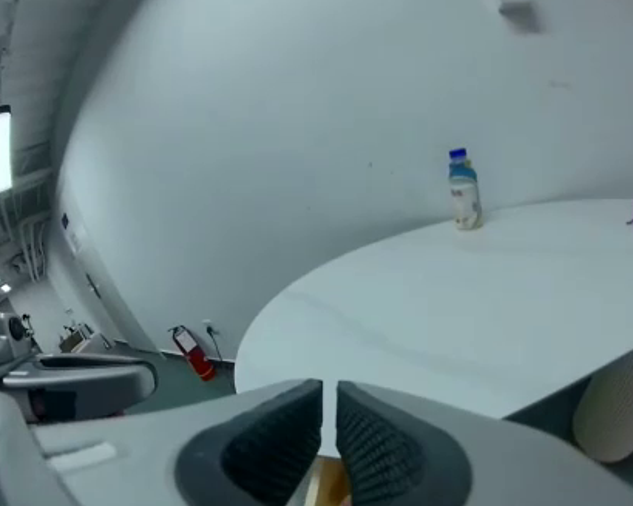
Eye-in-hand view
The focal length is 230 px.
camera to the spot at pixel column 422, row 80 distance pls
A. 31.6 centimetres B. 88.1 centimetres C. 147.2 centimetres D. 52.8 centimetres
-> D
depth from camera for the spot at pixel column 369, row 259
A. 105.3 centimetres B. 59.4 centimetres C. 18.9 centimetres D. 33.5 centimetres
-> B
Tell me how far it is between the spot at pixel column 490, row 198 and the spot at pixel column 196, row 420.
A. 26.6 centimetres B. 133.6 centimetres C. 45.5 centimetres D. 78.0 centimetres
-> D
